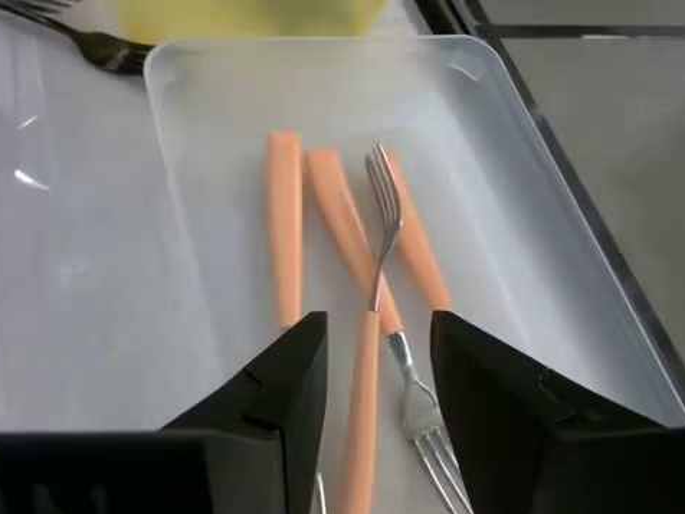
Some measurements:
Since the orange handle at pixel (324, 163) won't move, the dark fork at pixel (115, 55) must go to the right in the image to meet it.
the on-screen vertical direction for getting the orange handle at pixel (324, 163) to the dark fork at pixel (115, 55) is up
